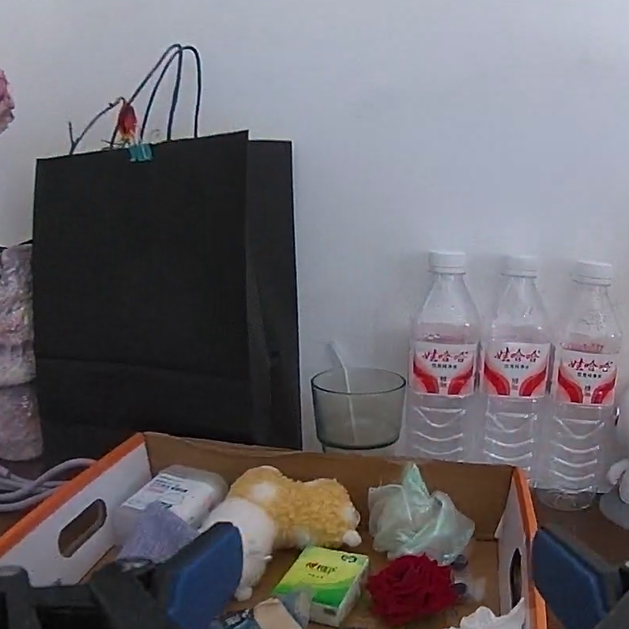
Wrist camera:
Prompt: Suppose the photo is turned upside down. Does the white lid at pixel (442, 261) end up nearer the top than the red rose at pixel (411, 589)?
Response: no

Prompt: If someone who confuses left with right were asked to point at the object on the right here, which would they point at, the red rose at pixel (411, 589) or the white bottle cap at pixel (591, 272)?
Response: the red rose

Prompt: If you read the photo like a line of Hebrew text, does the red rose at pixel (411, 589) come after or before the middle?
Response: before

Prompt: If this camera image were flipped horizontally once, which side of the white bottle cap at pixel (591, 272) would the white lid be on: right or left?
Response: right

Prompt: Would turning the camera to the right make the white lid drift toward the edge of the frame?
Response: no

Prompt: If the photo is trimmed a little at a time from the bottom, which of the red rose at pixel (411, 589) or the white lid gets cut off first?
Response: the red rose

